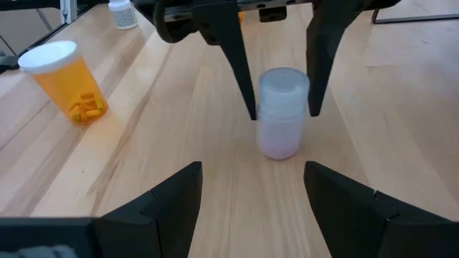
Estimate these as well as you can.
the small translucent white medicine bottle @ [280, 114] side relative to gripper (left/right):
Right.
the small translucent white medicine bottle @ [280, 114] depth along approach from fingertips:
1.8 inches.
